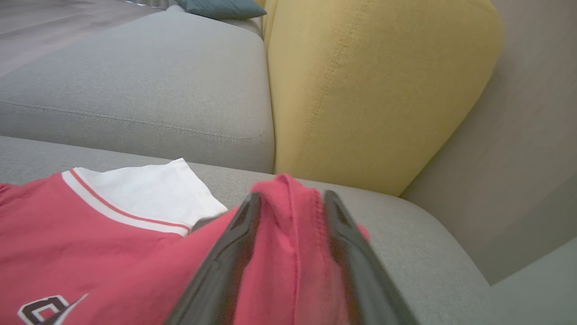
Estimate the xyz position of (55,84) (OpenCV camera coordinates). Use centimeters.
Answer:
(-43.0, -17.8, 38.6)

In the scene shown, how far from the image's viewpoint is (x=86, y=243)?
6.80 inches

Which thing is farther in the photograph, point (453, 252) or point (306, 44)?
point (306, 44)

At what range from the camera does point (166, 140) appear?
0.417 metres

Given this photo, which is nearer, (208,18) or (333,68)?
(333,68)

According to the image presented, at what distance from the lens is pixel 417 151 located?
43.2 centimetres

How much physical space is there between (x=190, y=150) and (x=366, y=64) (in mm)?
341

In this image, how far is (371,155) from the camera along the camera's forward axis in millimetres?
424

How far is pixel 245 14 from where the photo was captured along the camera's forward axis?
129.1cm

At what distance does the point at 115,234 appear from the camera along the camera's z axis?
0.185 meters

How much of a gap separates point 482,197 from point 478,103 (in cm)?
17.5

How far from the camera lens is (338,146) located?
1.344ft

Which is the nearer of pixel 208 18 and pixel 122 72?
pixel 122 72

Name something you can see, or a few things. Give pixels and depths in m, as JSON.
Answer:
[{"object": "yellow backrest", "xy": [360, 90], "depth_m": 0.343}]

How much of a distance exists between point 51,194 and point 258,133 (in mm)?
349

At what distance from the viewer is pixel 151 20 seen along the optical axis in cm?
81.8

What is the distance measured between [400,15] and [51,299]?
1.492 feet

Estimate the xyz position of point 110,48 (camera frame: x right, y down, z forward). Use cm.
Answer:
(-43.8, -32.3, 52.5)
